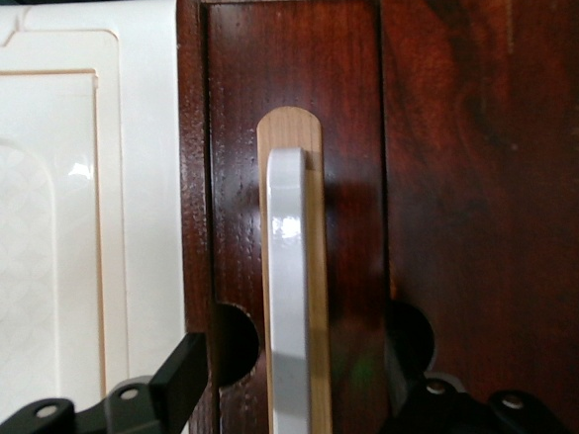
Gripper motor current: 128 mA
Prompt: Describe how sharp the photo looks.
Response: Slightly soft and grainy.

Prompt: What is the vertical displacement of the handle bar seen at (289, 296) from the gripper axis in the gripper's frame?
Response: 1.8 centimetres up

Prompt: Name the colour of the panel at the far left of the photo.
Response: The panel at the far left is white.

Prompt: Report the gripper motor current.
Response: 128 mA

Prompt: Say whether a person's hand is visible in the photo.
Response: No, none is visible.

